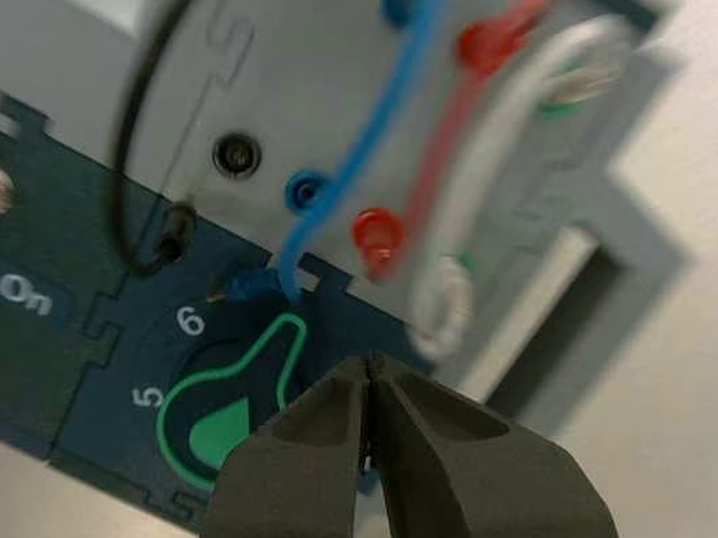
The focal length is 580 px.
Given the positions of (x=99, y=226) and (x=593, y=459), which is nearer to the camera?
(x=99, y=226)

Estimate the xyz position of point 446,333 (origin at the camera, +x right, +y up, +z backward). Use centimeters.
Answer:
(2.6, -1.9, -17.6)

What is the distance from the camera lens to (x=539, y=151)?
0.164 meters

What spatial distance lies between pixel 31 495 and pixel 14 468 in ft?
0.061

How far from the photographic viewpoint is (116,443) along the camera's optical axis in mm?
193

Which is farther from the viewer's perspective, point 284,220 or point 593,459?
point 593,459

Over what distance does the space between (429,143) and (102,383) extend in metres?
0.130

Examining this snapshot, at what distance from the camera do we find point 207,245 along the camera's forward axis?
172mm

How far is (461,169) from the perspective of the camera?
0.541ft

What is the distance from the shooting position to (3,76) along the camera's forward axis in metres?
0.157

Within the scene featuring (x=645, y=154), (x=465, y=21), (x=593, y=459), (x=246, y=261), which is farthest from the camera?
(x=593, y=459)

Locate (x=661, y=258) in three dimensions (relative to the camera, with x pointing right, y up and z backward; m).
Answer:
(0.088, 0.003, -0.174)

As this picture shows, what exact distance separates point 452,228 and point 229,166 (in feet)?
0.219

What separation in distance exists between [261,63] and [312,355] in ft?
0.290

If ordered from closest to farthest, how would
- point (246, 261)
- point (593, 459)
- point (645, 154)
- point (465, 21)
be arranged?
point (465, 21), point (246, 261), point (645, 154), point (593, 459)

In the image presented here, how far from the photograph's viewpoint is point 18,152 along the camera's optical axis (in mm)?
163

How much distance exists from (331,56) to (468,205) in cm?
5.6

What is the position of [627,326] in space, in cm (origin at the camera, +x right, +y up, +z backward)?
(8.2, -1.8, -18.1)

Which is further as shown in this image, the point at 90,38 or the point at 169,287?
the point at 169,287

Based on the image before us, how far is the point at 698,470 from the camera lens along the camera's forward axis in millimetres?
296

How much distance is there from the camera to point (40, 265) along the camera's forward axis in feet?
0.570

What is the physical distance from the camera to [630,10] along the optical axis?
0.152 m

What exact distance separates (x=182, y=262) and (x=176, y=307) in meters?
0.015
